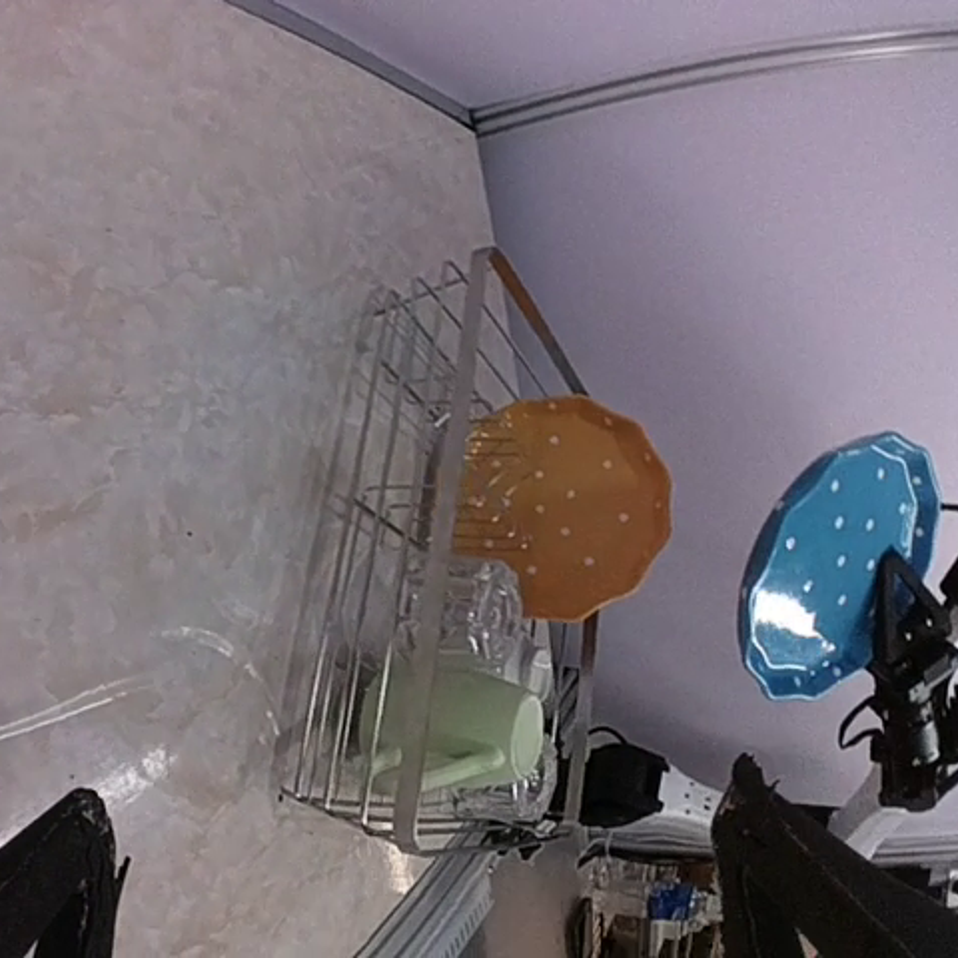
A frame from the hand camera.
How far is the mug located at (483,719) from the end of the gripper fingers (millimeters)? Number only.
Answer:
329
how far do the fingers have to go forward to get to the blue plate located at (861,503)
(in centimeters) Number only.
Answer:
28.0
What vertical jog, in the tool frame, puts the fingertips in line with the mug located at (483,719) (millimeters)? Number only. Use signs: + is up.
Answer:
-220
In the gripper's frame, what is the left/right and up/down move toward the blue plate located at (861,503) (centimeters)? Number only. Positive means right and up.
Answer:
[29.6, -9.8]
